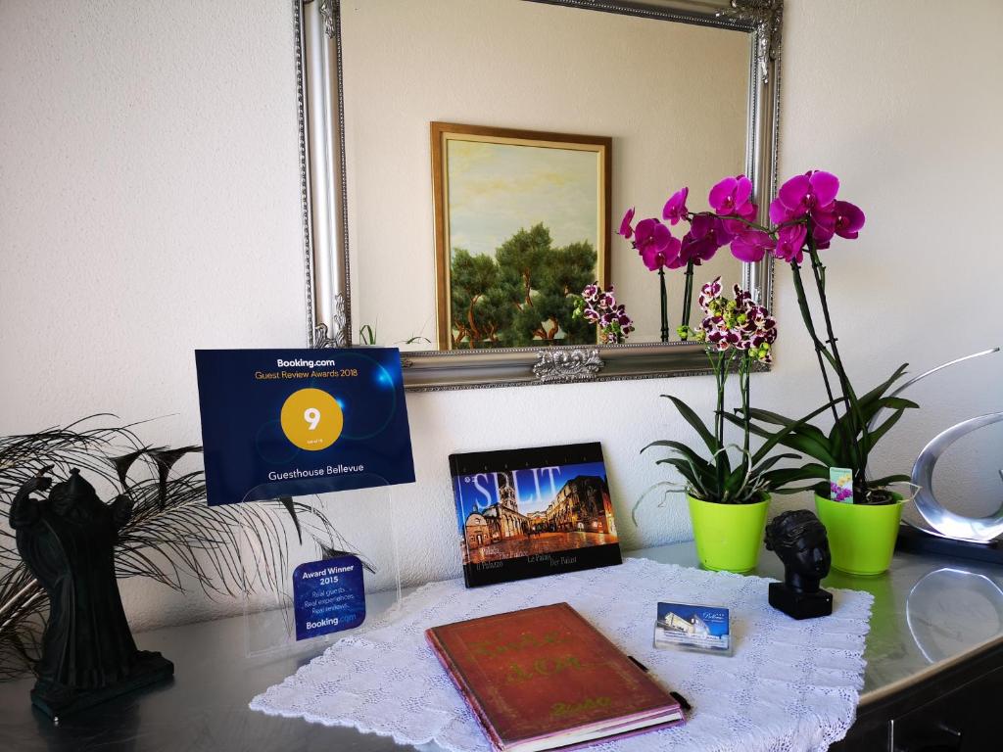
The width of the green flower pot at pixel (861, 534) is 11.8 cm.
Tip to tip, the black figurine statue at pixel (80, 595) measures about 22.3 cm.
The true length of the small award card at pixel (301, 421), not its pixel size, is 22.3 cm.
Lengthwise, the business card at pixel (693, 628) comes in at around 7.8 cm.
